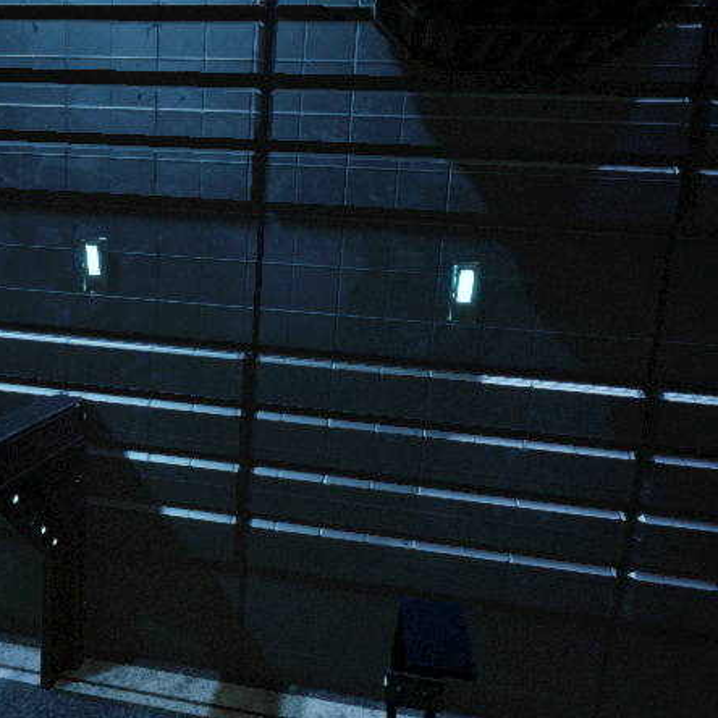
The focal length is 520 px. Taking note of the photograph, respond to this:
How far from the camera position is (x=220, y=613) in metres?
9.36

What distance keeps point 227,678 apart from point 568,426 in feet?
24.1

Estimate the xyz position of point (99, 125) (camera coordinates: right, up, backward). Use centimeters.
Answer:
(-410, 369, -749)

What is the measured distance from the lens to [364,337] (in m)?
8.26

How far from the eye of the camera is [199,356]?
820cm

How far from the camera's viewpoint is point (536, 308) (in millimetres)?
8084

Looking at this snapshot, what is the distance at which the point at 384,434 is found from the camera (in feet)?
27.4

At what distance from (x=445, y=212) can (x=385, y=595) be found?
6.35 meters

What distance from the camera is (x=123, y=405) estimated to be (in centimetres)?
842

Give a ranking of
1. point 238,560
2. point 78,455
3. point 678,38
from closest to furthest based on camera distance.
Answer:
1. point 678,38
2. point 78,455
3. point 238,560

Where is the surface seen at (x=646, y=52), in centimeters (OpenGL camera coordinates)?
(383, 416, -712)

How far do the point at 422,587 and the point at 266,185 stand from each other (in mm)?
6888

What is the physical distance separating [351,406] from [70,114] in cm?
644

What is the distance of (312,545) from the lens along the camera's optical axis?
8791 millimetres

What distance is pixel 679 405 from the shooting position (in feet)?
26.6

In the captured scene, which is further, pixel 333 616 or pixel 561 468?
pixel 333 616

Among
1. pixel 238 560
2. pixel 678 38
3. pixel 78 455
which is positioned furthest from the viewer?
pixel 238 560

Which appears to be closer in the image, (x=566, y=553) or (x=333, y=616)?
(x=566, y=553)

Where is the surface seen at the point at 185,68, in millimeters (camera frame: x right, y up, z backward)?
(-2654, 4426, -7291)

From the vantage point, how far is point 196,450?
336 inches

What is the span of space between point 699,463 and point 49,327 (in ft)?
34.8

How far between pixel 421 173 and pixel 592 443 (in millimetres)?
4865

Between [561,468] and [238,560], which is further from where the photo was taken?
[238,560]
